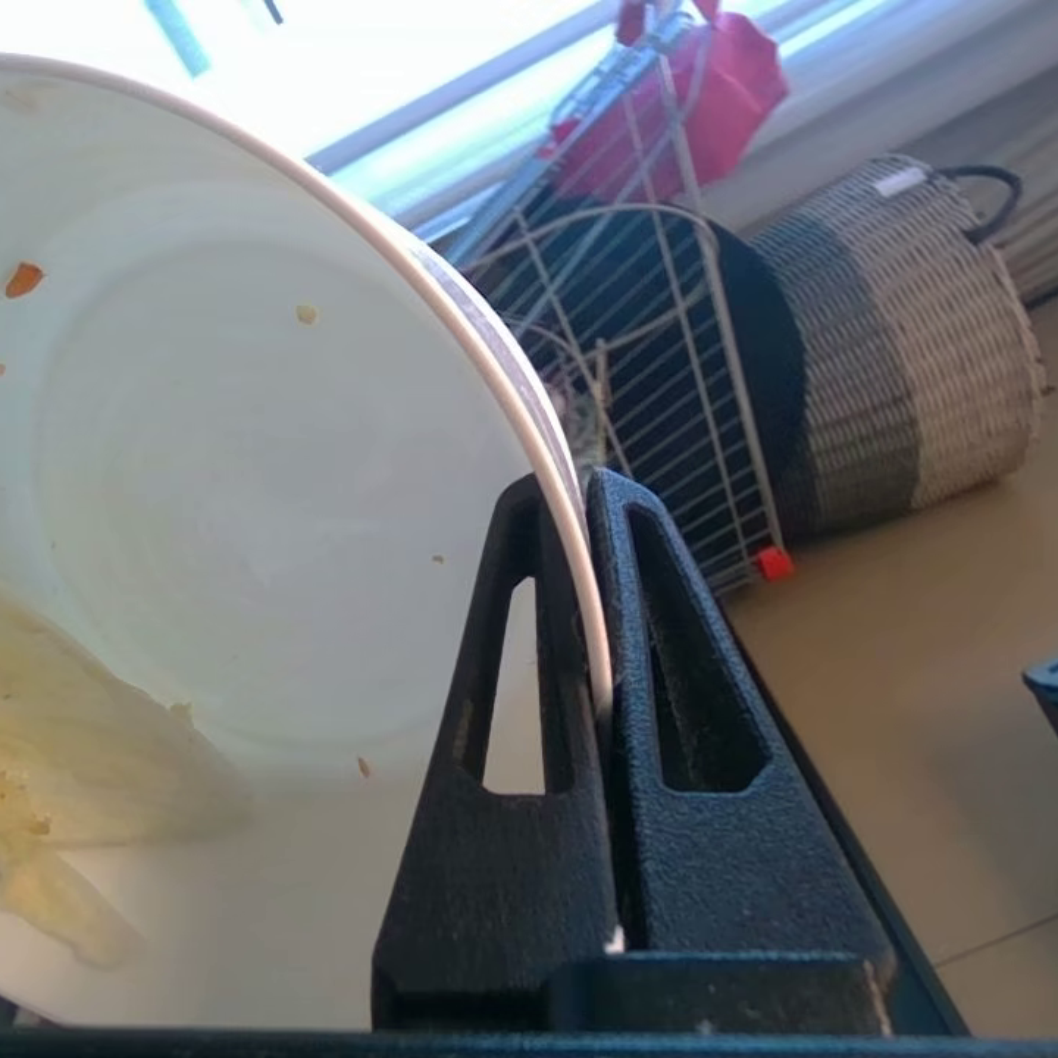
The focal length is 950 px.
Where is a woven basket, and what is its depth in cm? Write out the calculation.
Location: (927, 384)
Endpoints: (871, 161), (918, 509)
Size in pixels = sqrt((918 - 871)^2 + (509 - 161)^2) = 351 px
Real size: about 41.0 cm
Distance from the camera = focal length * real size / size in pixels = 950 * 41.0 / 351 = 111.0 cm
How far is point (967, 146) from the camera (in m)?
1.32
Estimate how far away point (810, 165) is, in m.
1.26
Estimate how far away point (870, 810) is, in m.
0.87
